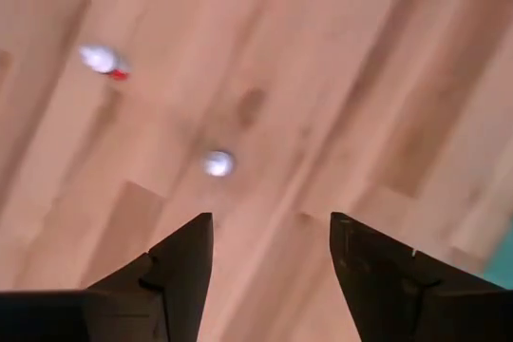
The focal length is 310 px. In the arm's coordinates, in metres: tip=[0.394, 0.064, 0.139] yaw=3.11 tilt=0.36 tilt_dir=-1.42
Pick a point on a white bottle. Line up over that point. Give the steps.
White bottle: pixel (218, 163)
Spot straight below the gripper: (269, 194)
Error right in the picture ≈ -0.036 m
Error up in the picture ≈ 0.024 m
Picture right, in the arm's axes = (cos(yaw), sin(yaw)) = (cos(3.11), sin(3.11)) = (-1.000, 0.032)
Picture up, in the arm's axes = (-sin(yaw), cos(yaw)) = (-0.032, -1.000)
Move = error right × picture right + error up × picture up = -0.036 × (-1.000, 0.032) + 0.024 × (-0.032, -1.000) = (0.035, -0.025) m
Target = tip + move = (0.394, 0.064) + (0.035, -0.025) = (0.429, 0.039) m
Distance to move = √(0.035² + (-0.025)²) = 0.043 m
Lined up before moving (within 0.02 m)? 0.043 ≥ 0.02, so no
